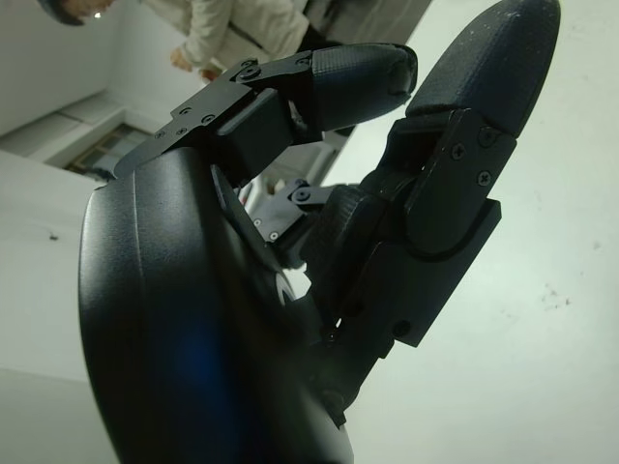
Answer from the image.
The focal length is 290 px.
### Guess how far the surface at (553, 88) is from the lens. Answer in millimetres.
I'd estimate 189 millimetres.

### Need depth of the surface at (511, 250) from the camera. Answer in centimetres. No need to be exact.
18 centimetres.

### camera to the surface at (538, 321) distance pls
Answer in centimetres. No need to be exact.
I'd estimate 16 centimetres.

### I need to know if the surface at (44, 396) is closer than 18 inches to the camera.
No.

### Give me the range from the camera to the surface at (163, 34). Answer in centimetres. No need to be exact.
Looks like 202 centimetres.

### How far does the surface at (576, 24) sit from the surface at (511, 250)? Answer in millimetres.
Just about 158 millimetres.

